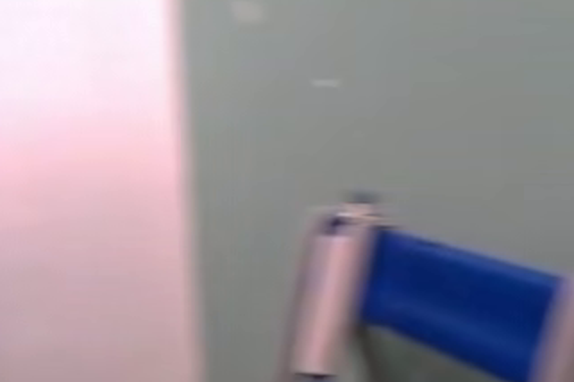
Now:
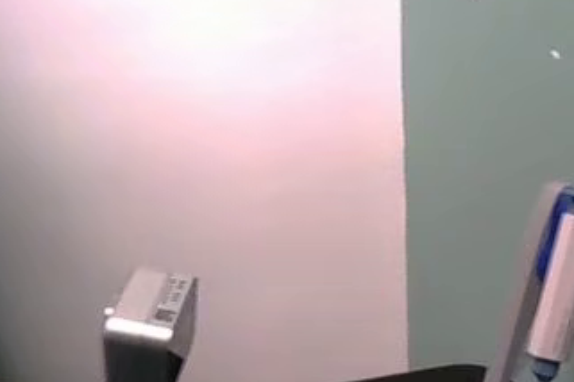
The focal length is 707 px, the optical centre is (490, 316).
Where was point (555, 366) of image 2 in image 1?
[326, 380]
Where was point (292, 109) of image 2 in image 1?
[53, 130]
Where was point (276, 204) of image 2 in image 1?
[38, 231]
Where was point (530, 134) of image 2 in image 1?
[306, 159]
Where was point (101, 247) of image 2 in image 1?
out of view
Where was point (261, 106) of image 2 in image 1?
[16, 126]
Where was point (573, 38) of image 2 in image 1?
[340, 69]
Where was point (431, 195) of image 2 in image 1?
[215, 220]
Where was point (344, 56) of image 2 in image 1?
[111, 76]
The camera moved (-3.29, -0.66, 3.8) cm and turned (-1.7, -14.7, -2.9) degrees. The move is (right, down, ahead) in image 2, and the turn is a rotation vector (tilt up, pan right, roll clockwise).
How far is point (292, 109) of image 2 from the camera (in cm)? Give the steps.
Match in image 1: (53, 130)
Lens distortion: too large to triangulate
Depth ≈ 97.6 cm
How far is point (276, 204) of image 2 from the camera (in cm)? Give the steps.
Match in image 1: (38, 231)
Lens distortion: too large to triangulate
Depth ≈ 101.3 cm
